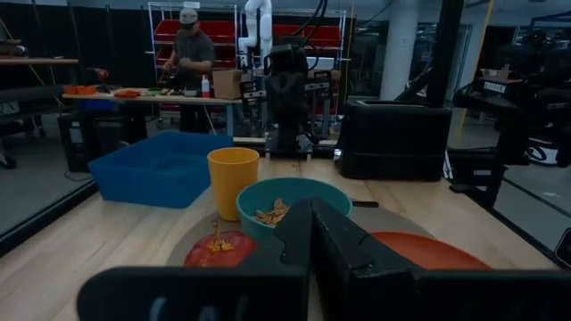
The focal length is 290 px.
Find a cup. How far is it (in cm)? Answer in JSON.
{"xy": [233, 178], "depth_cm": 42.1}
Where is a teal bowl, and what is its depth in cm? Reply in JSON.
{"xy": [290, 188], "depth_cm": 45.0}
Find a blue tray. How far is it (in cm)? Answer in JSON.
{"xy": [153, 174], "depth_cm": 47.3}
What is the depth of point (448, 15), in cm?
64.8
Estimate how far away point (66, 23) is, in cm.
396.7
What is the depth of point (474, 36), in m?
4.768
